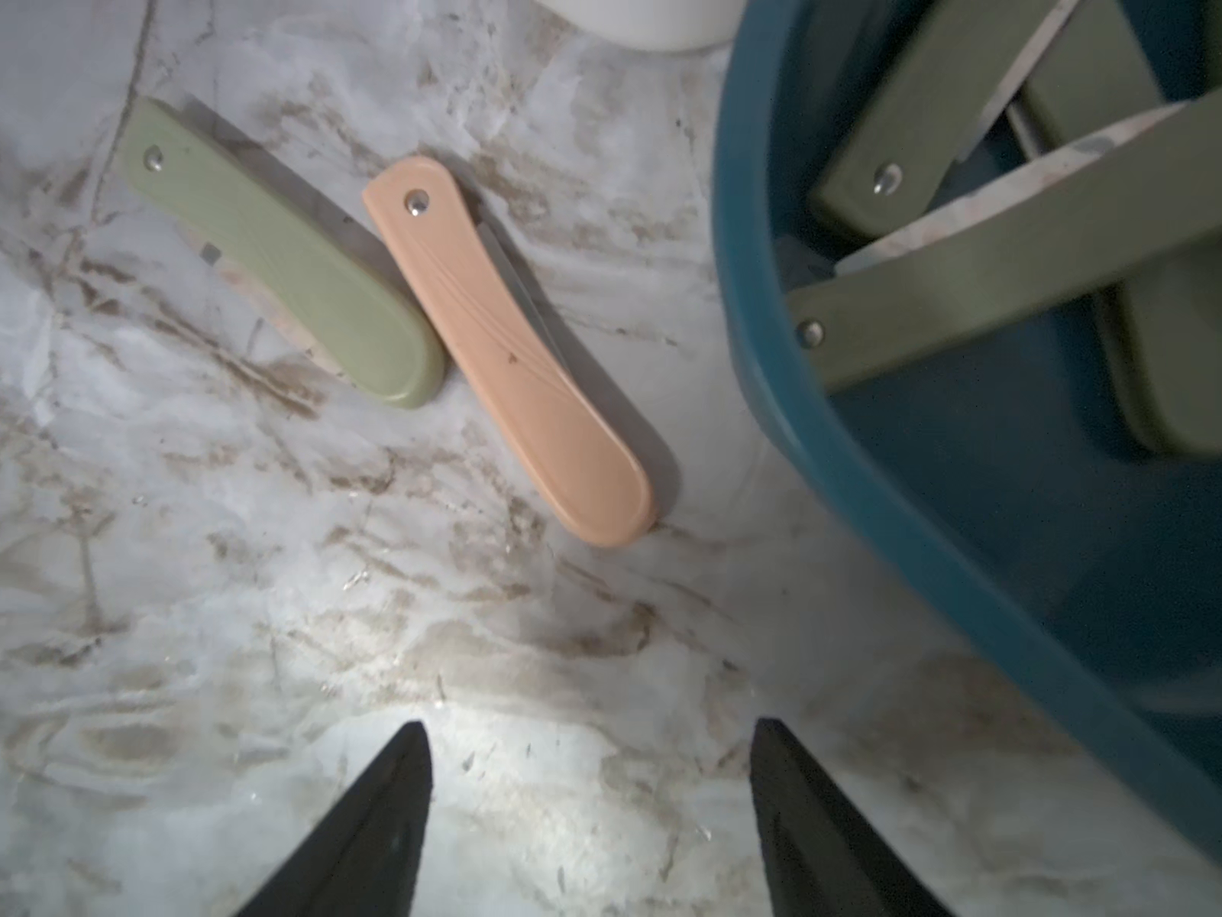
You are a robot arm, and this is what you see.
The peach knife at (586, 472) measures 21 millimeters across.
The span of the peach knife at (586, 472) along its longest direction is 99 millimeters.
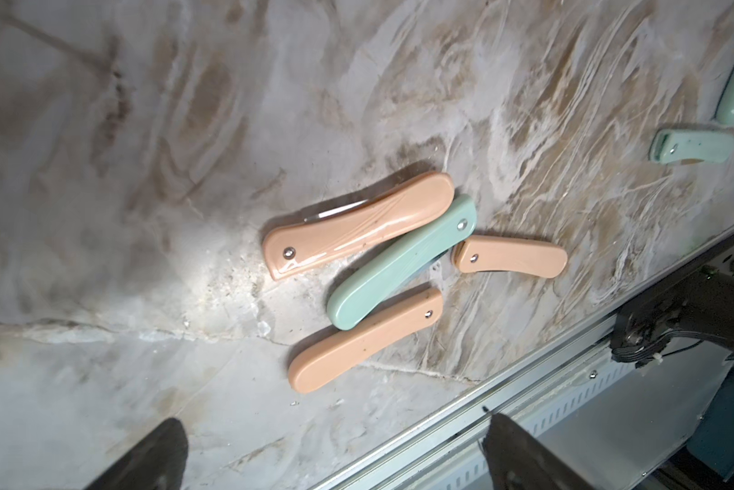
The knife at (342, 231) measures 21 millimeters across.
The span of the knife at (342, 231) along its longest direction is 97 millimeters.
